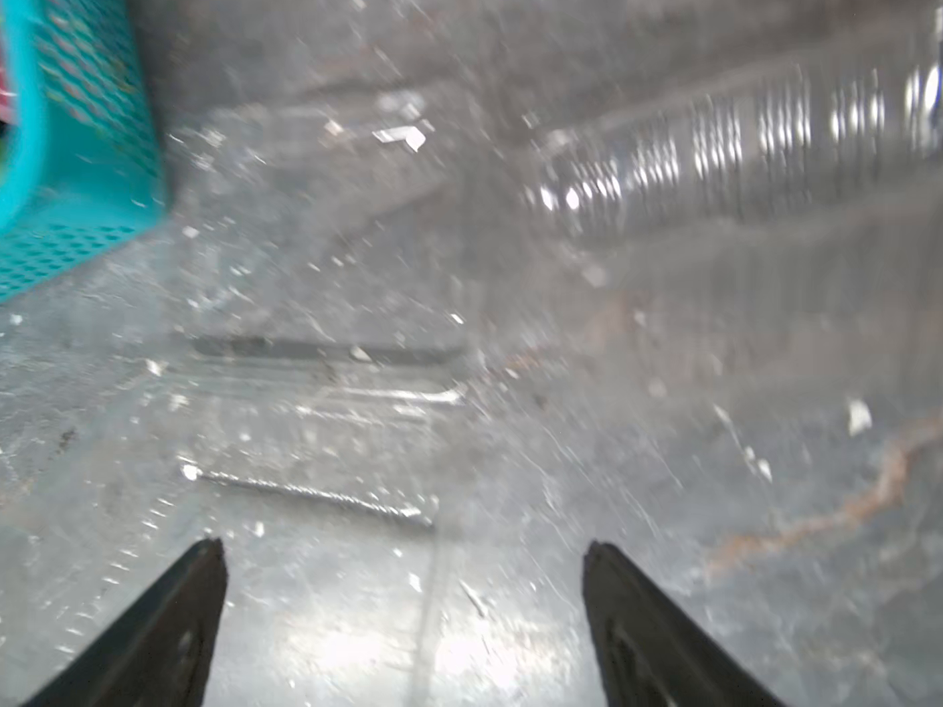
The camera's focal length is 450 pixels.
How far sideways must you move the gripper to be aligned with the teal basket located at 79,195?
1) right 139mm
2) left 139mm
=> 2
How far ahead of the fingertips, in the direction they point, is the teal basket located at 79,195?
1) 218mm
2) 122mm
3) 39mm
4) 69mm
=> 2
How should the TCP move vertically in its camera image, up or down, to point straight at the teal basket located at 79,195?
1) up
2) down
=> 1
